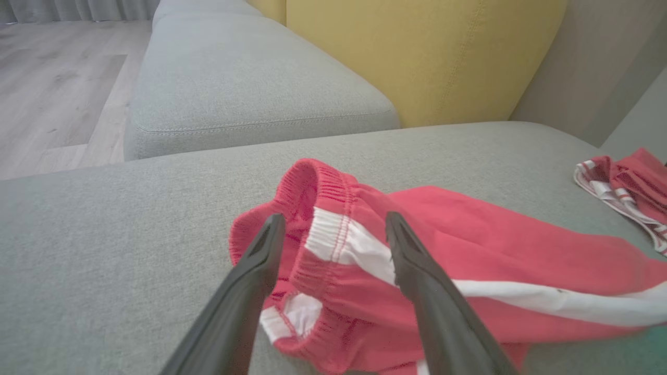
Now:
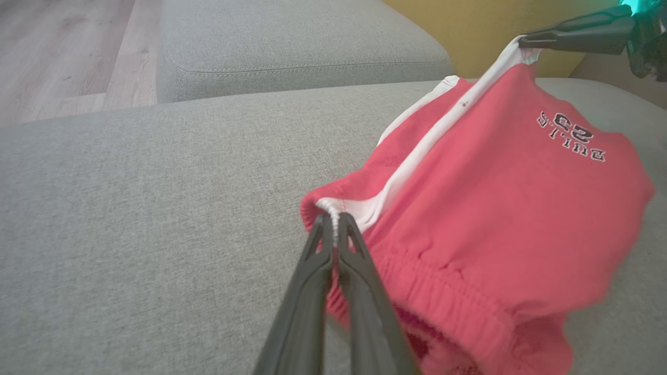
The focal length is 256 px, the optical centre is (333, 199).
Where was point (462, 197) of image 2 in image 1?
hidden
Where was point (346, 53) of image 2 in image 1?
[295, 110]
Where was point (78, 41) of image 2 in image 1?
[67, 95]
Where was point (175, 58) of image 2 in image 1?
[138, 119]
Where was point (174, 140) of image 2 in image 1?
[109, 199]
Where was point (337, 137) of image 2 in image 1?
[253, 191]
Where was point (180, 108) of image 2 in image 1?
[123, 169]
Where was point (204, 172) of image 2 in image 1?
[126, 227]
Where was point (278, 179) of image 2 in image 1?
[187, 231]
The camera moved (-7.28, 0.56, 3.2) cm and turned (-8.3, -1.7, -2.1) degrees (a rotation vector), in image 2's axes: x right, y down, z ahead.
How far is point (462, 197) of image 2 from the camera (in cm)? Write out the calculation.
Match in image 1: hidden, so can't triangulate
Estimated depth ~ 13.9 cm
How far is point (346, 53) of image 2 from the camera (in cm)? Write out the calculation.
Match in image 1: (295, 110)
Lens distortion: small
Corrected for the turn = (295, 110) rotated by (8.3, 1.7, 2.1) degrees = (305, 65)
Shift in x = 305 - 346 = -41 px
Pixels from centre = 305 - 333 = -28 px
Depth = (focal length * move right - pixels from centre * move ahead) / shift = (256 * (-7.28) - (-28) * 3.2) / (-41) = (-1863.68 - (-89.6)) / (-41) = -1774.08 / (-41) = 43.3 cm
